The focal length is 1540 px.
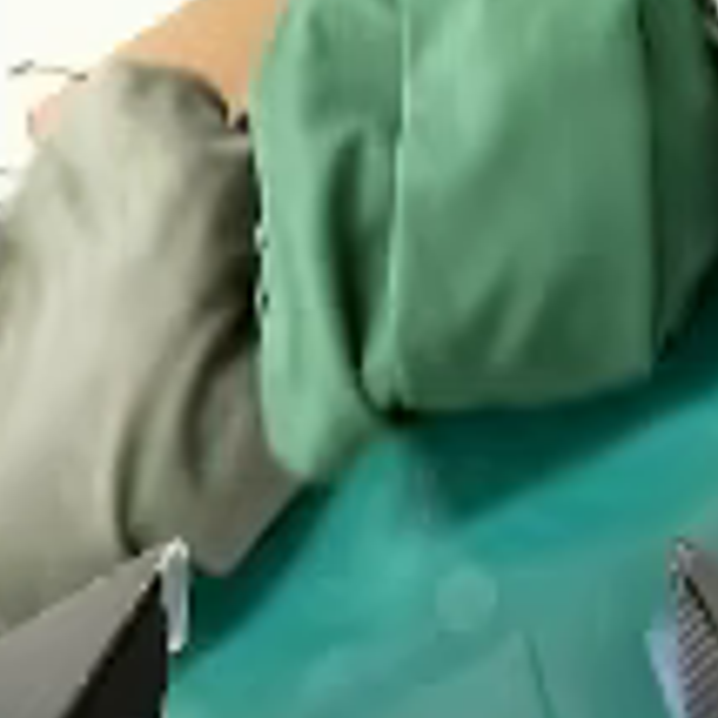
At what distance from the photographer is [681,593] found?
15.1 centimetres

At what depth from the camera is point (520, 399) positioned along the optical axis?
0.404 metres

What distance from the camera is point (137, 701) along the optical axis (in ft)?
0.485

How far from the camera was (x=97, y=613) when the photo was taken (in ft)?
0.467

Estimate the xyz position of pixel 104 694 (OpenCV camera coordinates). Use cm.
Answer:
(-2.3, 3.0, 13.6)

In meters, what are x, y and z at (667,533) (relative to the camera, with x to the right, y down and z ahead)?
(0.078, 0.044, 0.391)

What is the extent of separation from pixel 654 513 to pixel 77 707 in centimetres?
28.5

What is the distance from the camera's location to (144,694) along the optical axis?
15.0cm

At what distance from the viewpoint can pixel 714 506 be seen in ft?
1.258

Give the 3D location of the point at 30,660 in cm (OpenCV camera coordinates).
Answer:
(-2.8, 2.6, 13.1)

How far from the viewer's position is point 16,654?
134 millimetres

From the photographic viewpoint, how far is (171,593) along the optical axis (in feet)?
0.525

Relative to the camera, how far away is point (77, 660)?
13.2cm
